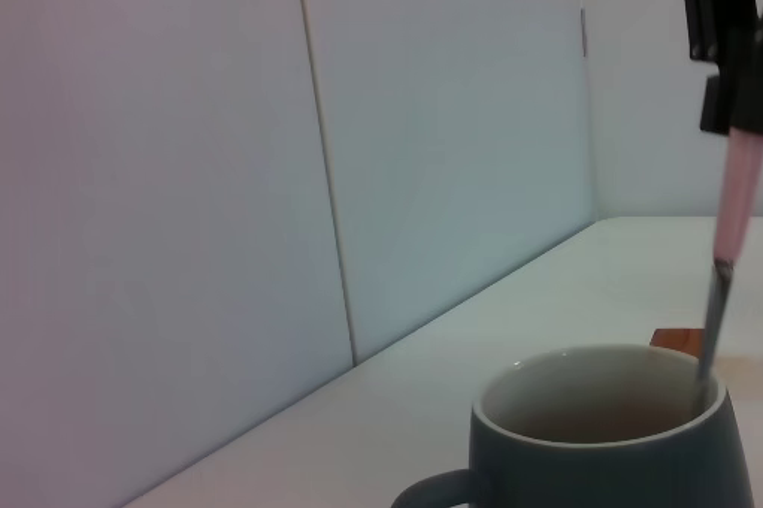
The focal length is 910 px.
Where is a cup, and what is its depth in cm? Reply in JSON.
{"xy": [608, 496], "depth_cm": 25.0}
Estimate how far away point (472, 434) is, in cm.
28.4
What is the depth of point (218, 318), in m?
0.48
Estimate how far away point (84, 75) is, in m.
0.41
